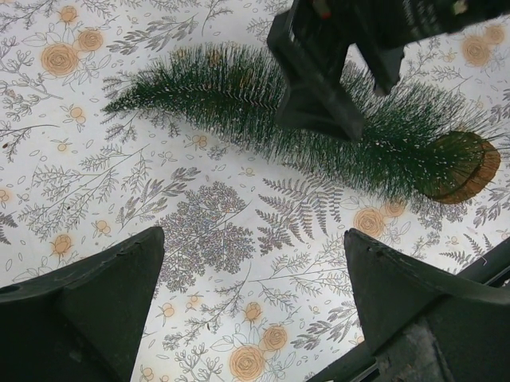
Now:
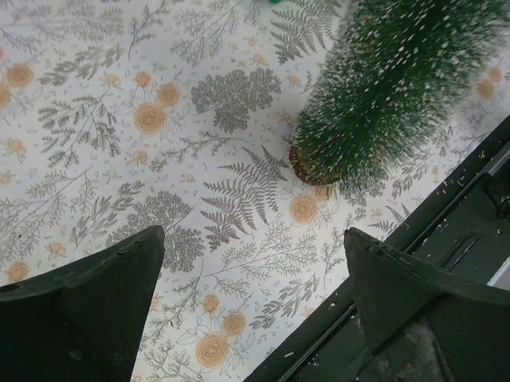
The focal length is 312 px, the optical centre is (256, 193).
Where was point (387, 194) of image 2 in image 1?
[468, 221]
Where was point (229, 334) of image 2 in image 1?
[267, 349]
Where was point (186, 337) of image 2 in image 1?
[221, 343]
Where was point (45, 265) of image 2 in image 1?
[88, 242]
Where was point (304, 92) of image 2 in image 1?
hidden
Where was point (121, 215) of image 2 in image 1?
[171, 201]
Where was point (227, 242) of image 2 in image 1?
[280, 248]
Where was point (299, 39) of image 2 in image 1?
hidden
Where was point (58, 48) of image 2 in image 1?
[131, 15]
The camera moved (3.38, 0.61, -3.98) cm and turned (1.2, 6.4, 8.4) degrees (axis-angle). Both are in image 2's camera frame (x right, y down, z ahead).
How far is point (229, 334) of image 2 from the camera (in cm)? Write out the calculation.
Match in image 1: (267, 349)
Lens distortion: small
Without the rotation = (267, 349) rotated by (-1.2, -6.4, -8.4) degrees = (256, 356)
Parallax in x = 256 − 229 = 27 px
Pixels from centre = 256 − 256 = 0 px
Depth = (focal length × move right − pixels from centre × move ahead) ÷ parallax = (312 × 3.38 − 0 × (-3.98)) ÷ 27 = (1054.56 − 0) ÷ 27 = 1054.56 ÷ 27 = 39.1 cm
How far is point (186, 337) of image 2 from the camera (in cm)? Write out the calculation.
Match in image 1: (221, 343)
Lens distortion: small
Without the rotation = (221, 343) rotated by (-1.2, -6.4, -8.4) degrees = (208, 360)
Parallax in y = 360 − 337 = 23 px
Pixels from centre = 360 − 193 = 167 px
Depth = (focal length × move down − pixels from centre × move ahead) ÷ parallax = (312 × 0.61 − 167 × (-3.98)) ÷ 23 = (190.32 − (-664.66)) ÷ 23 = 854.98 ÷ 23 = 37.2 cm
